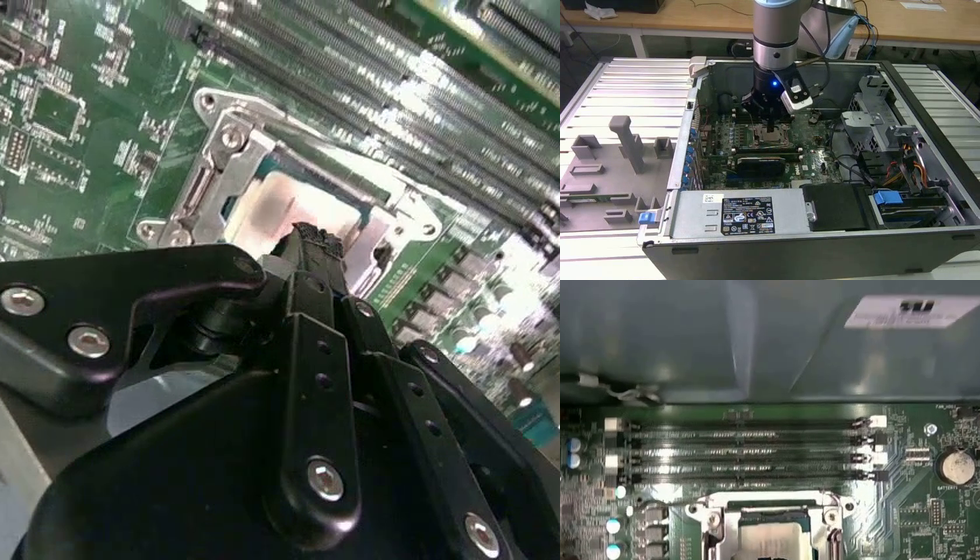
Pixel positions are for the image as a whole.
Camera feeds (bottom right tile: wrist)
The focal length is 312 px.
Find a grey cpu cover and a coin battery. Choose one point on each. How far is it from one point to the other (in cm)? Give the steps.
Grey cpu cover: pixel (719, 531), depth ≈ 18.2 cm
Coin battery: pixel (957, 468), depth ≈ 18.5 cm
Gap across the image ≈ 14.7 cm
Depth gap = 18.5 − 18.2 = 0.3 cm
Straight-line distance = √(gap across the image² + depth gap²) = √(14.7² + 0.3²) = 14.7 cm
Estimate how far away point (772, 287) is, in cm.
6.9
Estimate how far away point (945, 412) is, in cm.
19.2
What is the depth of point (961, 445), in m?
0.19
